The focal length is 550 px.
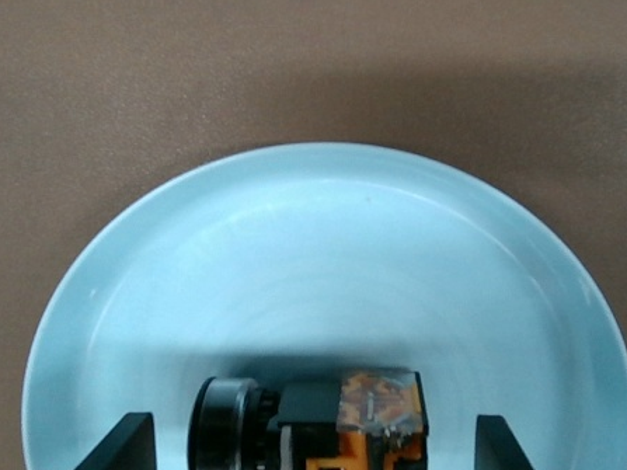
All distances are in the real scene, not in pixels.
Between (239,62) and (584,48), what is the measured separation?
3.98 inches

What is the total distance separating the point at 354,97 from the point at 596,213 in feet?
0.27

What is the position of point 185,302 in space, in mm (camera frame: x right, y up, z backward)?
(-40, -21, -172)

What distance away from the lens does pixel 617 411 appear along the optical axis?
15.6 cm

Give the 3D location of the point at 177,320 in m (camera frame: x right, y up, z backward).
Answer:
(-0.043, -0.027, -0.174)

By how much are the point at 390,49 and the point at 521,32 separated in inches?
1.50

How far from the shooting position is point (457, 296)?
16.3cm

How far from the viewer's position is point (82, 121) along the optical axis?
0.17 meters

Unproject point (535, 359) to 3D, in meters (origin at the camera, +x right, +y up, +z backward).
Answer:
(0.069, -0.039, -0.164)

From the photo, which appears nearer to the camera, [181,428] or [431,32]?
[431,32]

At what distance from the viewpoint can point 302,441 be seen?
147mm

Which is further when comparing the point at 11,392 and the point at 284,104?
the point at 11,392

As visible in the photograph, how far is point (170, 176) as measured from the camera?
17.1 centimetres

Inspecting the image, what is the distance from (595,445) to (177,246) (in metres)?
0.14

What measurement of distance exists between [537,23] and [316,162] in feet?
0.25

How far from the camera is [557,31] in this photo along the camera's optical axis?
0.501 feet

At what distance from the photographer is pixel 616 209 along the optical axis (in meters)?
0.16

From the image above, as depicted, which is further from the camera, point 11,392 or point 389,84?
point 11,392

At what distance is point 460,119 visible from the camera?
0.524 ft

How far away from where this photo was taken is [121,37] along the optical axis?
0.539 ft

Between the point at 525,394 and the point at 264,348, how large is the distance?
0.08m
